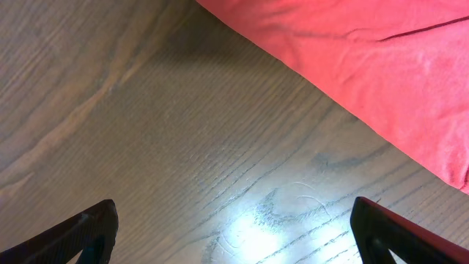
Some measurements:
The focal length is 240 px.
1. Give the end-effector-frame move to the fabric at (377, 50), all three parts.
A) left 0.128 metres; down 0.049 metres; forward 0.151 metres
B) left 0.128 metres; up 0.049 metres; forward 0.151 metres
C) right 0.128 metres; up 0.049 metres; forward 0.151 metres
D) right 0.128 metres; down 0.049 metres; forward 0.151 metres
C)
